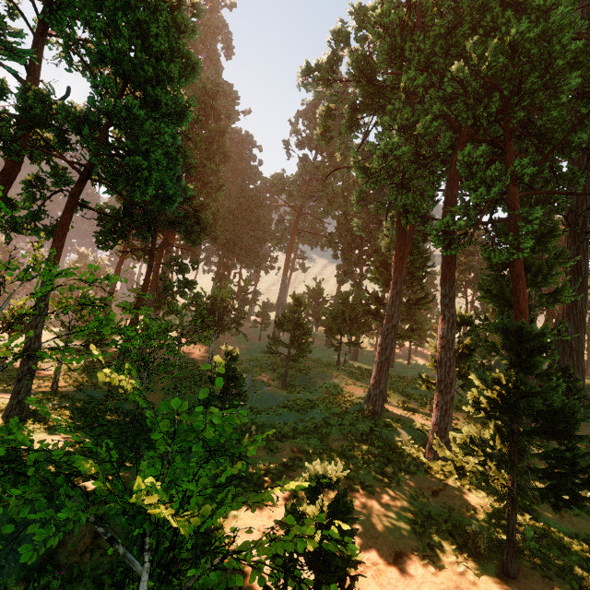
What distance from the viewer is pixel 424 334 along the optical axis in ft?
145

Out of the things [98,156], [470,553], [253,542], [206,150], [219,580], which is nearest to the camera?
[253,542]

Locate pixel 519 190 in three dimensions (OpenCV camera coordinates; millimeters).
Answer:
(11045, -5149, 14516)

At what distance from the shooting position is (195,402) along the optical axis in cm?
2581

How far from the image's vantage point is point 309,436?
13.0 metres

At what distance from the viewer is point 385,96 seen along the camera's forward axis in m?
16.5

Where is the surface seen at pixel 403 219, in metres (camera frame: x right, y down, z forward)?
(5.29, -3.67, 14.41)

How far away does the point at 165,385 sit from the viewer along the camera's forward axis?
2677cm

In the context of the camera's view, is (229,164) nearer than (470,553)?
No

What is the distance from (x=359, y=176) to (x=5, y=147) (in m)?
17.7

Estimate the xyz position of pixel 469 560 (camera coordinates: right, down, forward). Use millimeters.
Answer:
(4478, 6794, 7562)

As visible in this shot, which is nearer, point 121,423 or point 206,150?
point 121,423

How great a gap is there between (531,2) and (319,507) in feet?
57.6

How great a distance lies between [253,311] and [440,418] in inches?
2451

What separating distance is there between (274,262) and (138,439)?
47.6 m

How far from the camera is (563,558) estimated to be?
7.84 metres

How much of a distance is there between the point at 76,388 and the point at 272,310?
47.0 metres

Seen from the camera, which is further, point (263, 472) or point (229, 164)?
point (229, 164)

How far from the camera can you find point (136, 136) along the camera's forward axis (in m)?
13.5

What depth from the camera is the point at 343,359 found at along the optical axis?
42375mm

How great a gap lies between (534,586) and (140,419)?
1803 centimetres

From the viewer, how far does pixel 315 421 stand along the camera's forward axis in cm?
1636

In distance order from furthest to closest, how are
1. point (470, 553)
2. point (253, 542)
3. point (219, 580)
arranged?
1. point (470, 553)
2. point (219, 580)
3. point (253, 542)
